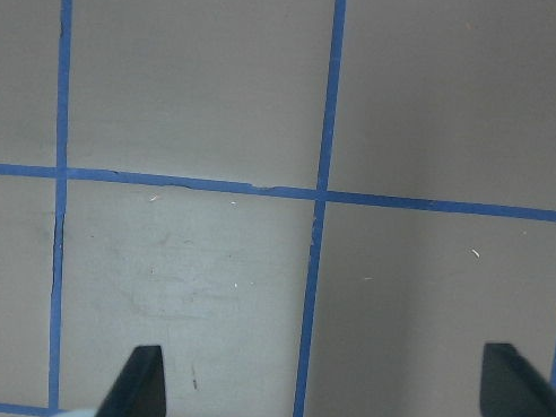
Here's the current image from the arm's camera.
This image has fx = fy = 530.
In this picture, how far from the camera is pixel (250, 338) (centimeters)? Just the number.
50.0

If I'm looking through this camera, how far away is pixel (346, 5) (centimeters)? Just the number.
46.6

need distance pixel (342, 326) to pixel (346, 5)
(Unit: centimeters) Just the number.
29.0

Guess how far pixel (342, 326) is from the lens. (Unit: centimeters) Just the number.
49.6

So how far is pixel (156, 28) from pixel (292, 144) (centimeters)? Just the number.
15.6

